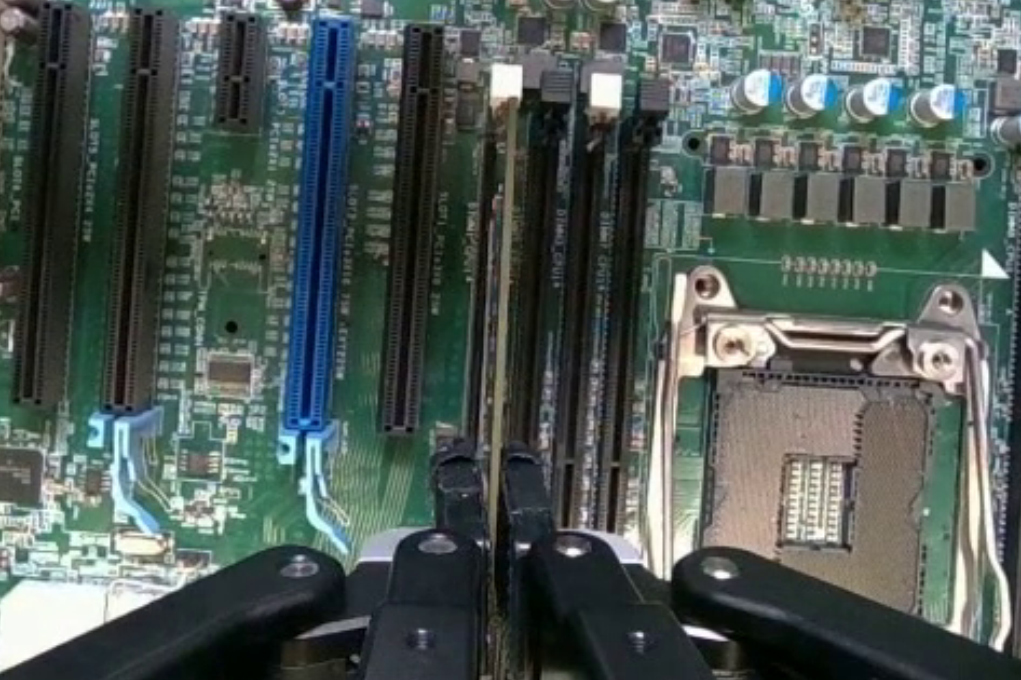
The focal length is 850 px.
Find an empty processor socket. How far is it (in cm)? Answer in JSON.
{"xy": [832, 471], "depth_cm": 19.0}
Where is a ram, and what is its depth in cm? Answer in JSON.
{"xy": [495, 275], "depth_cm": 19.0}
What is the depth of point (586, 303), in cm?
19.0
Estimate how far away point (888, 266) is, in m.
0.19
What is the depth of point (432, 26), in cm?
18.8
